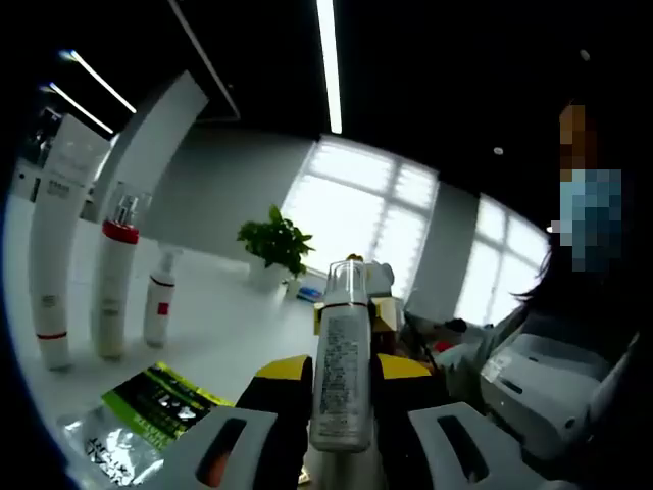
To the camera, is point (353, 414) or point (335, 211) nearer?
point (353, 414)

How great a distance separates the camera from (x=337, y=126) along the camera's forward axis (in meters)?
2.290

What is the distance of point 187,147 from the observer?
105.60 inches

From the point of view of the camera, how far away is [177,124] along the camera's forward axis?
1.796m

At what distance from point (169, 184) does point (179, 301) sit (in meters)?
3.493

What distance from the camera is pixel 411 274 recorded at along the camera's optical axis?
2.358 meters

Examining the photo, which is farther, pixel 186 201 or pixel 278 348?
pixel 186 201

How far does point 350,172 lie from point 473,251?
1.842 metres

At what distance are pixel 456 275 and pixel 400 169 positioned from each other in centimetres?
148.5

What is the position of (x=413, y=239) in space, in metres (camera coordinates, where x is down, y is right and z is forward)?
(-0.211, 0.882, 2.415)

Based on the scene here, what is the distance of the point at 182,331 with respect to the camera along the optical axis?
0.253 metres

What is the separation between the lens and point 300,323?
0.629 metres

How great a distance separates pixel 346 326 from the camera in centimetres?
10.7

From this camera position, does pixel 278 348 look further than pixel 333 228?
No

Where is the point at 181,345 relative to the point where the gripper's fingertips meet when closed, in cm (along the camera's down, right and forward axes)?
(6.8, -20.8, 9.2)

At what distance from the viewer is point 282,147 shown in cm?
263.6

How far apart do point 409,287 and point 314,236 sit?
122.6 cm

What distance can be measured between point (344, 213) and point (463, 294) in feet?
5.645

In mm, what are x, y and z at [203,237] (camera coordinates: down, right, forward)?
(-264, -1759, 2435)

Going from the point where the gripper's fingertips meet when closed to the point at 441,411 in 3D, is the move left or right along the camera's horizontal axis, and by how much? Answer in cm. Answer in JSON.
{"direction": "right", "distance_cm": 3.6}

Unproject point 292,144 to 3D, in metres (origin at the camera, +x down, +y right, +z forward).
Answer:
(-1.550, -0.627, 2.639)

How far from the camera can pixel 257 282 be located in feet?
3.025

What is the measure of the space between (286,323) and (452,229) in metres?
2.411

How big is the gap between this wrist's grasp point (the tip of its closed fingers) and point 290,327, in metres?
0.463

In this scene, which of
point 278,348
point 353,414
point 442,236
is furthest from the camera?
point 442,236

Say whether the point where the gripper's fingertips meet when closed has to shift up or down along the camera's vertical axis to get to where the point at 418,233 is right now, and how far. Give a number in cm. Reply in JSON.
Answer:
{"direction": "up", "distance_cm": 33.6}

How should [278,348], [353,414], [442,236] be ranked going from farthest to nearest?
[442,236]
[278,348]
[353,414]
